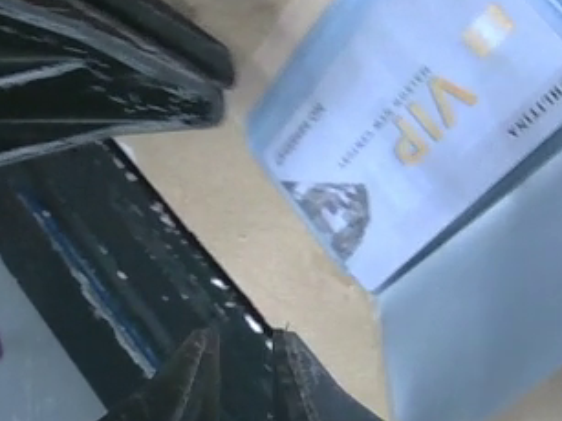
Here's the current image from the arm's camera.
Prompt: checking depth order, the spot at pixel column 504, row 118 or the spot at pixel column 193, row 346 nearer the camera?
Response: spot at pixel column 193, row 346

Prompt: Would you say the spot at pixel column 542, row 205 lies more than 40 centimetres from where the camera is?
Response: No.

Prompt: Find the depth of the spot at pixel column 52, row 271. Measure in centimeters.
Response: 33

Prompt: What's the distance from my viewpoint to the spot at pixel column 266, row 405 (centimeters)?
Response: 27

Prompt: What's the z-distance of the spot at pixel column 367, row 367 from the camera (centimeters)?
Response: 23

